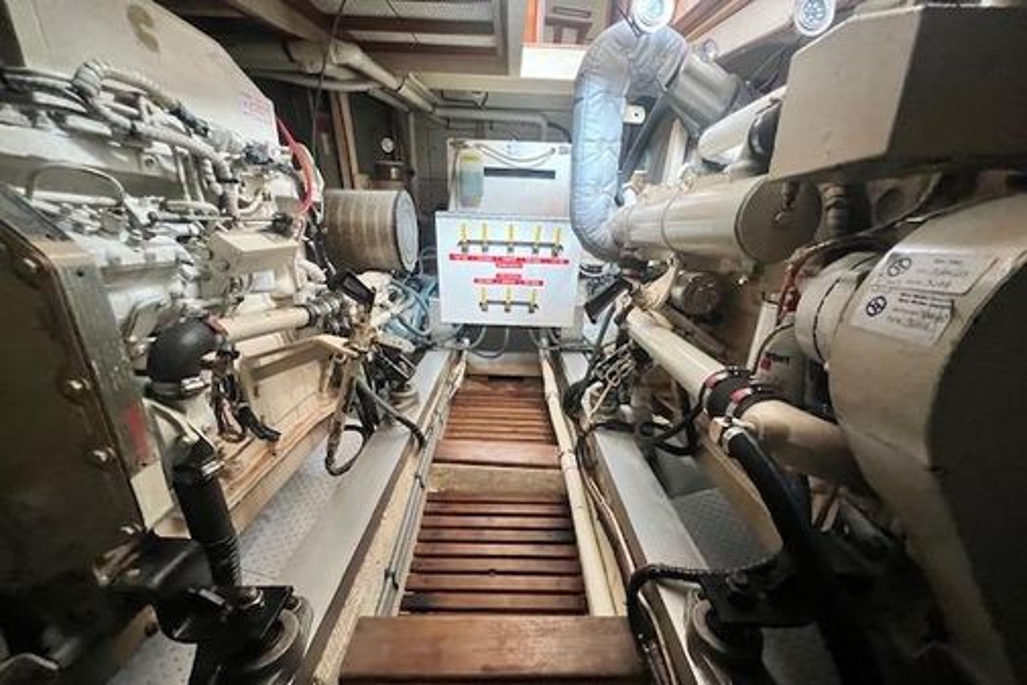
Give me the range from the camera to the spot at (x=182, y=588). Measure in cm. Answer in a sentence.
The range from the camera to the spot at (x=182, y=588) is 77.5 cm.
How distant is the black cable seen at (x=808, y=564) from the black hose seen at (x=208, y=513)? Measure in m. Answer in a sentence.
The Euclidean distance from the black hose seen at (x=208, y=513) to the black cable seen at (x=808, y=564) measures 0.928 m.
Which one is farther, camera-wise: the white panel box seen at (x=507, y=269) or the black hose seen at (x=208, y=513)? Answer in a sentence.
Between the black hose seen at (x=208, y=513) and the white panel box seen at (x=507, y=269), the one that lies farther from the camera is the white panel box.
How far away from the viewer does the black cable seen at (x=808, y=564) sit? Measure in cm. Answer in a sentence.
The camera is separated from the black cable seen at (x=808, y=564) by 71.3 cm.
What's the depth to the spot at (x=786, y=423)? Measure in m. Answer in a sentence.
The spot at (x=786, y=423) is at a depth of 0.741 m.
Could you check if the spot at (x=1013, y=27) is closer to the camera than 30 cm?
No.
